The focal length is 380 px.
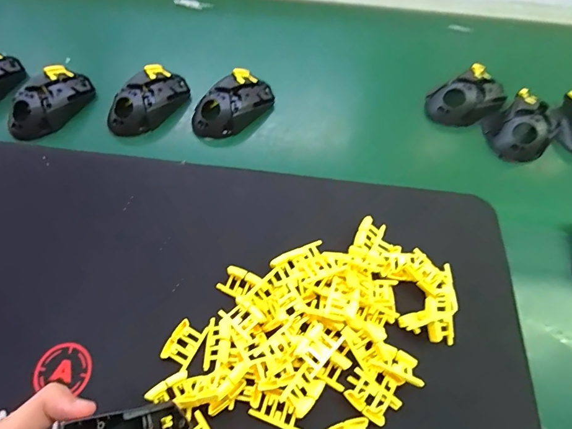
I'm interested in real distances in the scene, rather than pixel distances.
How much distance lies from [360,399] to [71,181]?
366mm

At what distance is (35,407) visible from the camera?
22.0 centimetres

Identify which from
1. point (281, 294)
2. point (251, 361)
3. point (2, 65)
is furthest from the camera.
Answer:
point (2, 65)

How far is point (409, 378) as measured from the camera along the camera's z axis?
0.323 meters

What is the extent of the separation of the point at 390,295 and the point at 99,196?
1.051 feet

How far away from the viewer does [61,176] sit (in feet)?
1.344

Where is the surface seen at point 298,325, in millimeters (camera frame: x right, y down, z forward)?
(10, 97, 336)

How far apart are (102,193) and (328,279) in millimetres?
263

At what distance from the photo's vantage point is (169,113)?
1.587ft

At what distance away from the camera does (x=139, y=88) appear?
0.461 m

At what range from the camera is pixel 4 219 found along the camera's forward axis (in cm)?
38.1

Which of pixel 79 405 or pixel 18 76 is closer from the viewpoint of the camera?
pixel 79 405

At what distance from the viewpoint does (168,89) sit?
0.475 metres

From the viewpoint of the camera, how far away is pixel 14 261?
1.220 ft

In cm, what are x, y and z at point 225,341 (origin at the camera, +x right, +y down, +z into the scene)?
(-5.2, 11.0, 32.7)

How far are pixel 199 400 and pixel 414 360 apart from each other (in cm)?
18.4

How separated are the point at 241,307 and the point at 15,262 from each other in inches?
9.48

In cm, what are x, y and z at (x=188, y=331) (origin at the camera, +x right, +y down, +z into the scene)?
(-8.6, 10.4, 33.3)

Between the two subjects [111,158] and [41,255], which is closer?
[41,255]

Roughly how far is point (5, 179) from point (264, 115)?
312 mm

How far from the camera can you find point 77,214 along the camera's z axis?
0.401 m

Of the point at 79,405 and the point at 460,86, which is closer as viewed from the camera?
the point at 79,405

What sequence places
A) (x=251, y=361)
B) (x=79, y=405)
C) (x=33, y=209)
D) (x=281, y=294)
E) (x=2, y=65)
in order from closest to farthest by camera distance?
1. (x=79, y=405)
2. (x=251, y=361)
3. (x=281, y=294)
4. (x=33, y=209)
5. (x=2, y=65)
